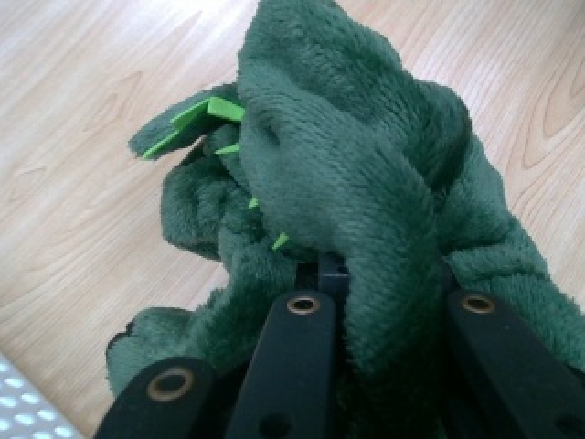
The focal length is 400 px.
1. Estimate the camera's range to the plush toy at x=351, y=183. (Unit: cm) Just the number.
7.3
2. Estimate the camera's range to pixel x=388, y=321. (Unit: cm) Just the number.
7.1
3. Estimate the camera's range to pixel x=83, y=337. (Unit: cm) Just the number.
25.4
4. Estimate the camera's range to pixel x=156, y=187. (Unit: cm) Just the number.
28.0
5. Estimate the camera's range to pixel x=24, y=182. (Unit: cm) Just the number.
29.6
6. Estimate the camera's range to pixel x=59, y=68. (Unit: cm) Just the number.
32.6
